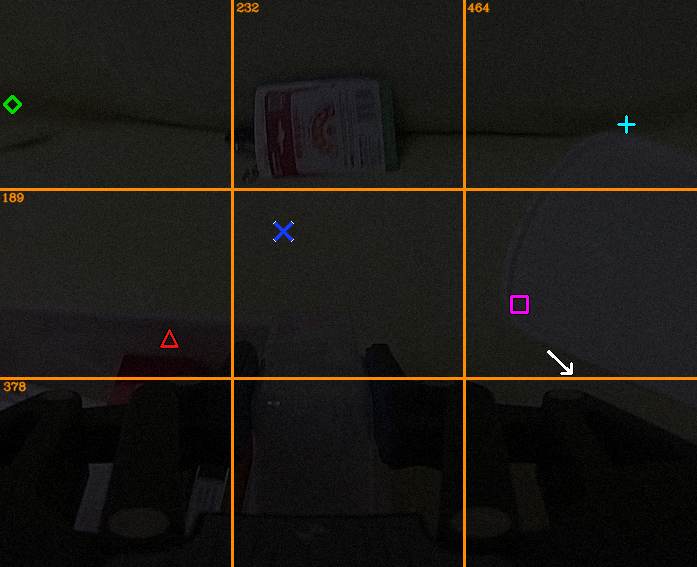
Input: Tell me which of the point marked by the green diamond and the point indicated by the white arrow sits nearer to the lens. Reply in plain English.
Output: The closer one is the point indicated by the white arrow.
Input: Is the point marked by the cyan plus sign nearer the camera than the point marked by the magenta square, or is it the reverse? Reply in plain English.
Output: The point marked by the magenta square, it seems.
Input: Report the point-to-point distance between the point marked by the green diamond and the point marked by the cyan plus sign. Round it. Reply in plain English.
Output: Roughly 71 cm.
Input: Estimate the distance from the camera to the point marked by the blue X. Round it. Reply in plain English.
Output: Depth: 48 cm.
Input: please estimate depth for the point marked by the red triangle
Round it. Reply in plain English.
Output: Estimated at 28 cm.
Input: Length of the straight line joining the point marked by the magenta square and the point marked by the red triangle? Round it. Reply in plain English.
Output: Approximately 22 cm.
